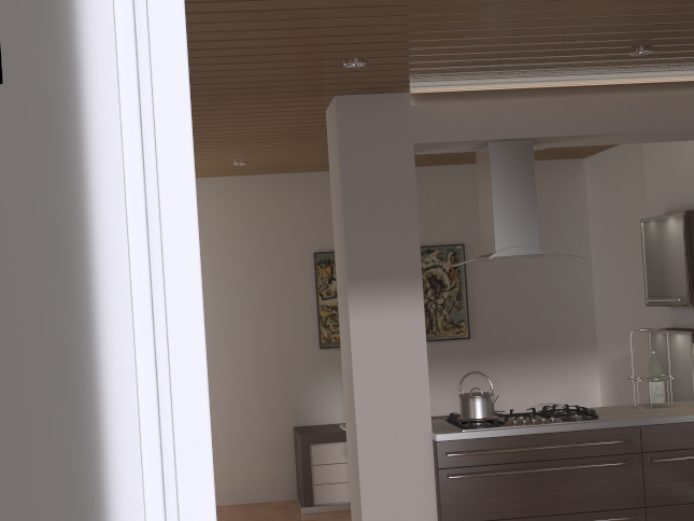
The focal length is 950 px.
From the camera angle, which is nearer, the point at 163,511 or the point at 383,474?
the point at 163,511

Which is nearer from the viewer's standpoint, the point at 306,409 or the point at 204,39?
the point at 204,39

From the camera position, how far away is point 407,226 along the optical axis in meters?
5.05

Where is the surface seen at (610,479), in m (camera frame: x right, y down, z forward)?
(1.38, 1.15, 5.07)

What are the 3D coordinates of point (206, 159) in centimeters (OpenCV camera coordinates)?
(-102, -73, 689)

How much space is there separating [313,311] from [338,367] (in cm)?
51

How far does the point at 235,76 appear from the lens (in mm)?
4455

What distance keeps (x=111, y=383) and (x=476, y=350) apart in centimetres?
683

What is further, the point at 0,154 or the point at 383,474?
the point at 383,474

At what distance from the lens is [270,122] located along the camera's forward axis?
18.5 feet

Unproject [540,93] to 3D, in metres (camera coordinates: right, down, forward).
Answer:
(1.04, -0.90, 5.23)

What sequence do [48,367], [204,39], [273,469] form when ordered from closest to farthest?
1. [48,367]
2. [204,39]
3. [273,469]

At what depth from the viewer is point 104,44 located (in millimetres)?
1469

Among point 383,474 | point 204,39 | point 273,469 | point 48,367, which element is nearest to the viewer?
point 48,367

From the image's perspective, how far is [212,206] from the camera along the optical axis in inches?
308

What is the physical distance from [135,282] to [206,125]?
4232mm

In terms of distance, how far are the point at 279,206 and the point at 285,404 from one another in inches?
64.6

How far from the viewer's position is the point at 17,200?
1.44 m

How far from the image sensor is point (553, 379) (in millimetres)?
8184

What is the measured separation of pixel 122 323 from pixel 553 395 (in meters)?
7.12

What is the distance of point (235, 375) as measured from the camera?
25.6 ft

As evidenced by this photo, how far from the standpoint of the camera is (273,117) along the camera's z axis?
551 centimetres

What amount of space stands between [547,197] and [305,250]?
212 cm
